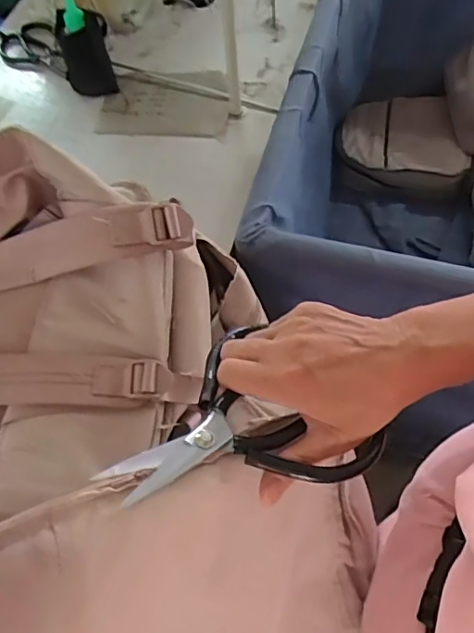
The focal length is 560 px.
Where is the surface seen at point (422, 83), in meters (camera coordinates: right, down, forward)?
(0.472, -0.591, 1.427)

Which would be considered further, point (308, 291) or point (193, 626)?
point (308, 291)

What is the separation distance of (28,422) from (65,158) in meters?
0.221

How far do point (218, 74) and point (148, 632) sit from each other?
0.777 m

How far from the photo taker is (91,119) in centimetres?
84.2

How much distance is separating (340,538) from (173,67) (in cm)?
75.8

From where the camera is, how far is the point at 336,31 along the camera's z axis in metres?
1.016

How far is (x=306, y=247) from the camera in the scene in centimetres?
67.5

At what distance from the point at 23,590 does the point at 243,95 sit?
2.461 feet

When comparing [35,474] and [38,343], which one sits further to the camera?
[38,343]

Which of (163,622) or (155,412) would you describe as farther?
(155,412)

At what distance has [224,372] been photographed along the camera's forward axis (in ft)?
1.183

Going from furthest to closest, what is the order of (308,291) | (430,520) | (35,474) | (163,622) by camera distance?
(308,291) → (35,474) → (430,520) → (163,622)

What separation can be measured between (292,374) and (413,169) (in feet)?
4.243

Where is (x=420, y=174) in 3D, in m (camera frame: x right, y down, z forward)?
(0.484, -0.373, 1.474)

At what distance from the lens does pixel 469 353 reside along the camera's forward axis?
1.122 ft

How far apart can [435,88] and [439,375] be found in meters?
1.322

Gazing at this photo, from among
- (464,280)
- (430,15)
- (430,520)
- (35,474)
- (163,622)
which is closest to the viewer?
(163,622)

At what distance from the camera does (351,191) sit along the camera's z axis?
1570mm

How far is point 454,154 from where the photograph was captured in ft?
4.888

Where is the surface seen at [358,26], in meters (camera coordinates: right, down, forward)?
(0.246, -0.585, 1.134)

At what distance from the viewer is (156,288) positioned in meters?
0.502

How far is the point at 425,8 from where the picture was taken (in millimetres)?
1446
